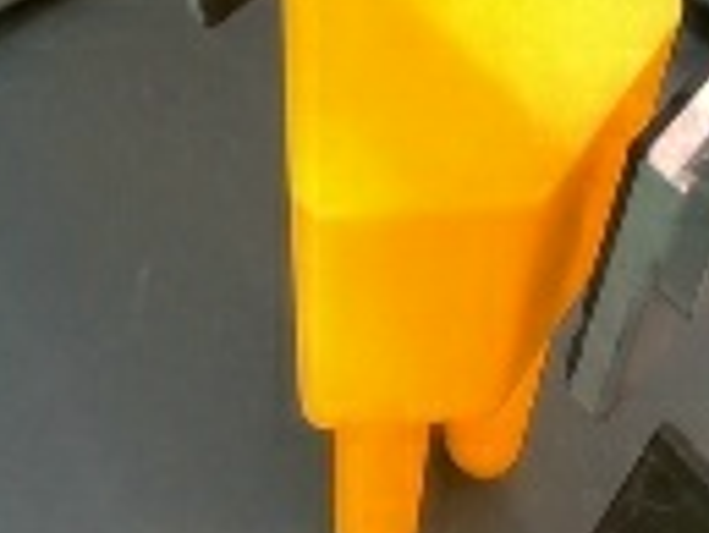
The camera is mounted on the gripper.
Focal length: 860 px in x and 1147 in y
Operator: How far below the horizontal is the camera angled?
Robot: 51 degrees
